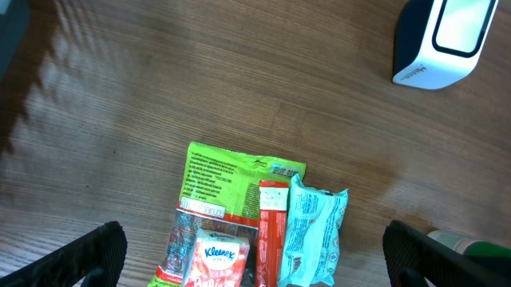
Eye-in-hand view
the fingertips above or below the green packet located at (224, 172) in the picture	Below.
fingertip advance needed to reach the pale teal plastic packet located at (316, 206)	15.8 cm.
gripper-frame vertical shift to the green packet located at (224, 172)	Down by 8.2 cm.
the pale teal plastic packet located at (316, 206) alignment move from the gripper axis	Right by 6.8 cm, down by 11.7 cm.
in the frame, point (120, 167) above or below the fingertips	Above.
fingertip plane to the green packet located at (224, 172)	17.2 cm.
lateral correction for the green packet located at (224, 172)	Left by 3.4 cm.
